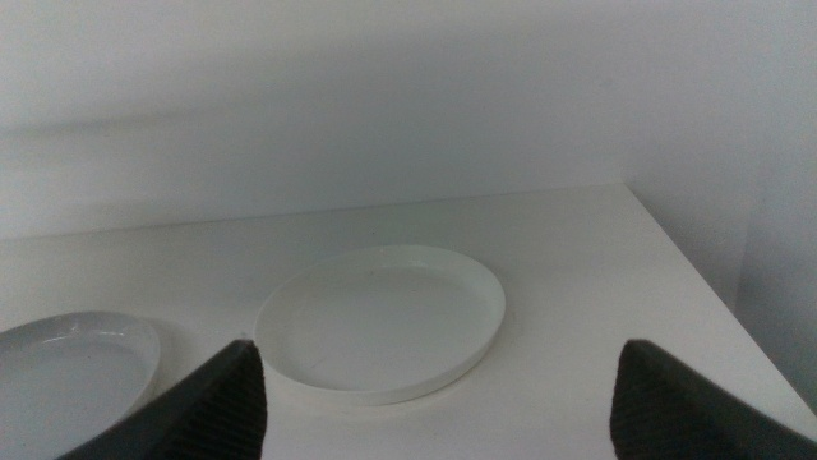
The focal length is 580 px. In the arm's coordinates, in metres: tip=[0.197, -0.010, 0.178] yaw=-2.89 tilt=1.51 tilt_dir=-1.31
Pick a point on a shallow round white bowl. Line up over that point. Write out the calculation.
Shallow round white bowl: at (382, 317)
Spot straight below the gripper: below the image
Gap right in the image ≈ -0.044 m
Gap up in the image ≈ 0.290 m
Image right, in the arm's axes = (cos(yaw), sin(yaw)) = (cos(-2.89), sin(-2.89)) = (-0.969, -0.249)
Image up, in the arm's axes = (-sin(yaw), cos(yaw)) = (0.249, -0.969)
Move = gap right · image right + gap up · image up = -0.044 · (-0.969, -0.249) + 0.290 · (0.249, -0.969) = (0.115, -0.270) m
New position = tip + move = (0.197, -0.010) + (0.115, -0.270) = (0.312, -0.280) m
Distance to move = √(0.115² + (-0.270)²) = 0.293 m
Lined up before the move (within 0.02 m)? 0.293 ≥ 0.02, so no
